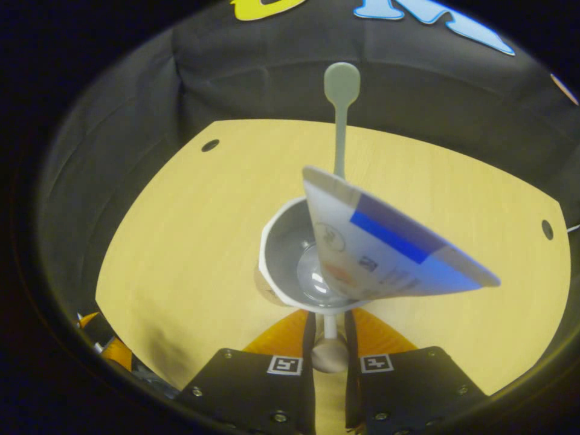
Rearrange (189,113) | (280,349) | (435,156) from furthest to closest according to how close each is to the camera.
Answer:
1. (189,113)
2. (435,156)
3. (280,349)

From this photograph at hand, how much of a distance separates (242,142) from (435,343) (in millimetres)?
541

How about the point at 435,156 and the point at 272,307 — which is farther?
the point at 435,156

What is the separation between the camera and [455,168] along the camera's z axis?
10.11 inches

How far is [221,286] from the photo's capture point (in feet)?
0.779

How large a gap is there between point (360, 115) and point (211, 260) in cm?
45.5

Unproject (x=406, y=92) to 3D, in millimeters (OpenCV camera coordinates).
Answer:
(221, -304, 271)

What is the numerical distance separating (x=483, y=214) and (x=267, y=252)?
32.5 centimetres

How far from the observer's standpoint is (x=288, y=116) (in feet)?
1.630

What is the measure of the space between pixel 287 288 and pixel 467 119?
47.0 centimetres

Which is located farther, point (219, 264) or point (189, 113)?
point (189, 113)

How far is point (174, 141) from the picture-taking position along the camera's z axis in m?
0.768

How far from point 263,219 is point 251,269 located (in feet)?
0.273

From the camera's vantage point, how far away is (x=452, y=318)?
0.139 metres

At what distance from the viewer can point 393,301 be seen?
178 millimetres

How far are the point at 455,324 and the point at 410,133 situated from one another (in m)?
0.435

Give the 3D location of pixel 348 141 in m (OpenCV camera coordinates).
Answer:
(0.110, -0.174, 0.347)

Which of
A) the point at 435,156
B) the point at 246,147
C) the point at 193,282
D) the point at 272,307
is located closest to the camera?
the point at 272,307

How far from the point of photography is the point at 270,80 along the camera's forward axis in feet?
1.375

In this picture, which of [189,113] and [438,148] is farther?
[189,113]

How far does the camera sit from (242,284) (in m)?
0.233

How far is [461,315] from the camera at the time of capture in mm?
135

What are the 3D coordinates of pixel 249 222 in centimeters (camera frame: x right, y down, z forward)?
(-6.0, 0.7, 28.4)
